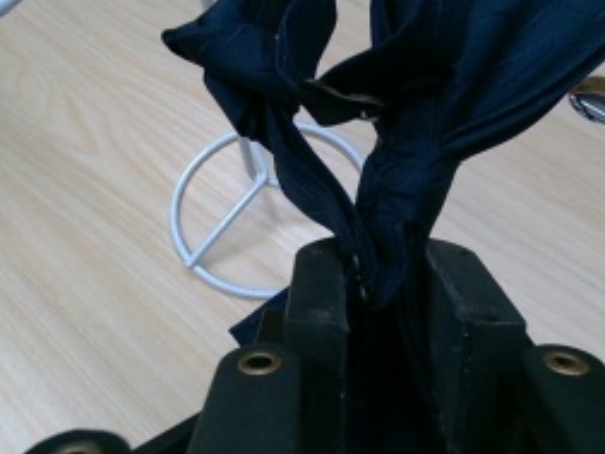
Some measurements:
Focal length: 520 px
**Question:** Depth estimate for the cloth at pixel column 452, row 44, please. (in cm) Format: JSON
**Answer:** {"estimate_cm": 8.9}

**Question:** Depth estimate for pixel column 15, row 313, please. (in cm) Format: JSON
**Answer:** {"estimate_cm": 32.5}

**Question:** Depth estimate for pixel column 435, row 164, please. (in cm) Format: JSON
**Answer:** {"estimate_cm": 9.2}

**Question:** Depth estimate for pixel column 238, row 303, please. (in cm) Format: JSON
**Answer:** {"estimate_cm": 31.6}

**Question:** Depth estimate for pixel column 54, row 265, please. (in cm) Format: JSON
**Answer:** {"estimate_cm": 34.1}

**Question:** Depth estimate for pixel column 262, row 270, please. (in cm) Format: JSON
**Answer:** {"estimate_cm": 32.6}

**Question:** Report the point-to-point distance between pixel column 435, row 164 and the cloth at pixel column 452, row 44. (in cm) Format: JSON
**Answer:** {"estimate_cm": 2.0}

